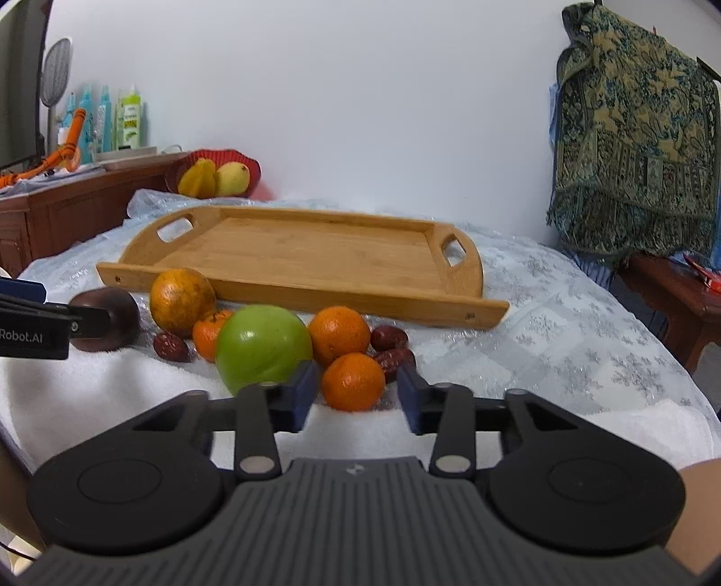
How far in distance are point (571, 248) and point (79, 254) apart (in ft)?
2.923

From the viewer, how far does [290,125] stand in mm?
753

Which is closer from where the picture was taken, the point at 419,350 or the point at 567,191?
the point at 419,350

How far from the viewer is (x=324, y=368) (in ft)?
0.667

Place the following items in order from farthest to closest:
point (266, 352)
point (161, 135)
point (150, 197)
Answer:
point (161, 135) > point (150, 197) > point (266, 352)

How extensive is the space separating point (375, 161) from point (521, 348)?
2.081 feet

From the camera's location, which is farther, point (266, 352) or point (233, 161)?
point (233, 161)

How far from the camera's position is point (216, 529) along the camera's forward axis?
0.038 m

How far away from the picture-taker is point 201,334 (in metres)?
0.208

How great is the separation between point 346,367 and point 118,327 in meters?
0.163

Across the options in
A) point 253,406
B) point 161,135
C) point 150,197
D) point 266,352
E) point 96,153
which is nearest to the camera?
point 253,406

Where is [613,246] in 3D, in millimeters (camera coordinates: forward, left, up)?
(592, -579, 93)

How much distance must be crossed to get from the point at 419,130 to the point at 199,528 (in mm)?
816

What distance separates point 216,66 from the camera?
27.60 inches

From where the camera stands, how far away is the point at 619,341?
269mm

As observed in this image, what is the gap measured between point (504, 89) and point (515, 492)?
0.856 m

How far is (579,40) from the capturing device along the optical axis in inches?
19.78

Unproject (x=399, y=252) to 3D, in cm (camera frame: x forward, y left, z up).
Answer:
(39.7, -5.0, 4.2)

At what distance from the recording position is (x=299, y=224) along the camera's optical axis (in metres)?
0.476

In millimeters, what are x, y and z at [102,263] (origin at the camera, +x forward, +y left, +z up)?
(268, 260, 25)

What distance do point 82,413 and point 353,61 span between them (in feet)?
2.721

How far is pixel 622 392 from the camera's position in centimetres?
19.8

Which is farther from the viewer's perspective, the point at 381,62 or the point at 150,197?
the point at 381,62
